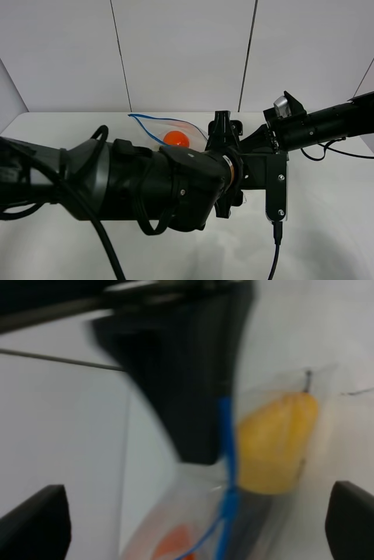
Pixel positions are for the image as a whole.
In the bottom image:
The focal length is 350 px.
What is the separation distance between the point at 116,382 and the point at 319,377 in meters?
0.387

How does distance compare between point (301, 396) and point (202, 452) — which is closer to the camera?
point (202, 452)

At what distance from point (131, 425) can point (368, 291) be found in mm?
364

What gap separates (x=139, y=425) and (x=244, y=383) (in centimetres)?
23.1

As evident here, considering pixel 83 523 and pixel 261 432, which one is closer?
pixel 261 432

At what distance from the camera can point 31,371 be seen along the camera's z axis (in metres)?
0.523

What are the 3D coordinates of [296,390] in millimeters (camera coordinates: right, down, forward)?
(79, -19, 258)

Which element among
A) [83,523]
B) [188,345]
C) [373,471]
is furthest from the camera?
[83,523]

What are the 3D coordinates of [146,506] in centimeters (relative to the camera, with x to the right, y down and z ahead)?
(-5.3, 11.8, 47.5)

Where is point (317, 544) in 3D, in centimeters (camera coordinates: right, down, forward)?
(8.8, 8.4, 24.0)

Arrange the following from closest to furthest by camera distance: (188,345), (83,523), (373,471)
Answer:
(188,345) < (373,471) < (83,523)

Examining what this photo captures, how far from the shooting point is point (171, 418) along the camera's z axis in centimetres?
13.3

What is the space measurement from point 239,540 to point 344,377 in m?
0.155

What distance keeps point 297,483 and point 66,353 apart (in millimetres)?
442

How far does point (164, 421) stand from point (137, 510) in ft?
1.267

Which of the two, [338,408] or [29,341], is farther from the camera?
[29,341]

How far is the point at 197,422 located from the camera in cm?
12.9

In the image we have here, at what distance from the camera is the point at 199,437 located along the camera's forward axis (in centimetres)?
13.2

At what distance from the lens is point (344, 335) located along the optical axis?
0.764ft

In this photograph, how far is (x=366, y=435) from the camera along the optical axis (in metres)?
0.219

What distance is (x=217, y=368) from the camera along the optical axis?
121mm

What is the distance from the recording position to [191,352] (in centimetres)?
11.7

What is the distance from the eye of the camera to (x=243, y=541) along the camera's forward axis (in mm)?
293
